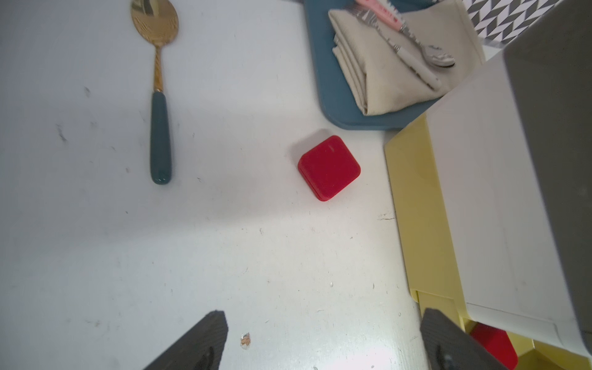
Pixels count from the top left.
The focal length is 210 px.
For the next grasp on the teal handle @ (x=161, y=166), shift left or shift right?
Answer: Pretty sure it's left.
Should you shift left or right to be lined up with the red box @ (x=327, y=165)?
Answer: Pretty sure it's right.
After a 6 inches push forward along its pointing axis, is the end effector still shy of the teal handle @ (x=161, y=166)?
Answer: No
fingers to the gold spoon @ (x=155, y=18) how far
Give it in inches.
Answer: I'd put it at 12.5 inches.
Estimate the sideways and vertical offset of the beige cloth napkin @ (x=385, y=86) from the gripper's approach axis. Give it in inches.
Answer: You'd move 3.9 inches right and 3.4 inches up.
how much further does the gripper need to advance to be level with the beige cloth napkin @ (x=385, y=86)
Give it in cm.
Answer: Still 25.2 centimetres.
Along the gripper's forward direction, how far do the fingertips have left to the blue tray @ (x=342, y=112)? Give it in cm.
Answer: Close to 23.4 centimetres.
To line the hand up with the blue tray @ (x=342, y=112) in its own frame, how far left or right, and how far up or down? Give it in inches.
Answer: Move 1.6 inches right and 2.2 inches up.
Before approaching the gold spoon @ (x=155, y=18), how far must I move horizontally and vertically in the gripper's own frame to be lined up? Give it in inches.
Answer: You'd move 6.7 inches left and 5.8 inches up.
